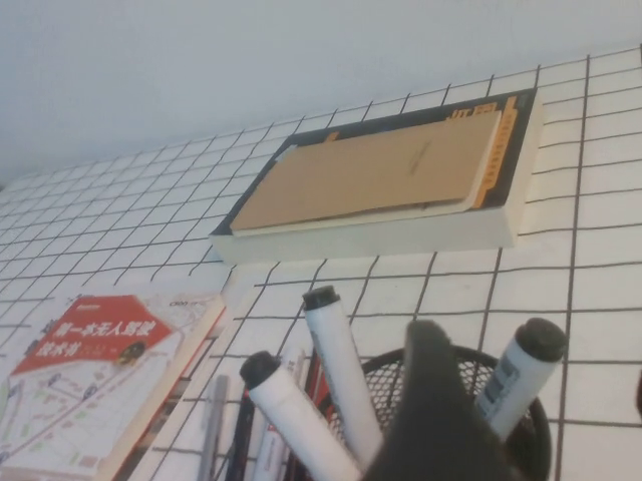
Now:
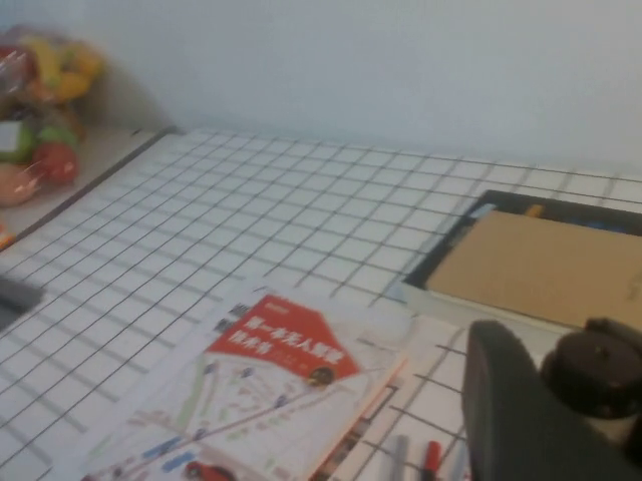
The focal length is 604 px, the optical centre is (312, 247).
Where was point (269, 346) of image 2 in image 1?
[77, 345]
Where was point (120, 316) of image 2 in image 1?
out of view
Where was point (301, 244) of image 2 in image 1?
[120, 245]
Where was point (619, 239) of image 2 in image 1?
[404, 133]
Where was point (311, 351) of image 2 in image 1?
[122, 332]
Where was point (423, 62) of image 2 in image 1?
[202, 36]
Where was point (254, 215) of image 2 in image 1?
[72, 236]
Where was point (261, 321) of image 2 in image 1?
[70, 325]
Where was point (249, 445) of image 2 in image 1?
[53, 446]
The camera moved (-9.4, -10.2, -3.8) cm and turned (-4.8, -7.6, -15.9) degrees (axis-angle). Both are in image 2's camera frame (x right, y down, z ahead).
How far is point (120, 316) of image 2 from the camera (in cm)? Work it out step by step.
Match in image 1: out of view, so can't triangulate
Depth ≈ 70.4 cm
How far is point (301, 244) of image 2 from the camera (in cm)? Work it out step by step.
Match in image 1: (120, 245)
Lens distortion: small
Corrected for the turn = (120, 245) rotated by (4.8, 7.6, 15.9) degrees = (218, 155)
Disparity in y = 155 - 244 = -89 px
Pixels from centre = 155 - 247 = -92 px
Depth = (focal length · move down - pixels from centre · move ahead) / disparity = (604 · (-10.2) - (-92) · (-3.8)) / (-89) = (-6160.8 - 349.6) / (-89) = -6510.4 / (-89) = 73.2 cm
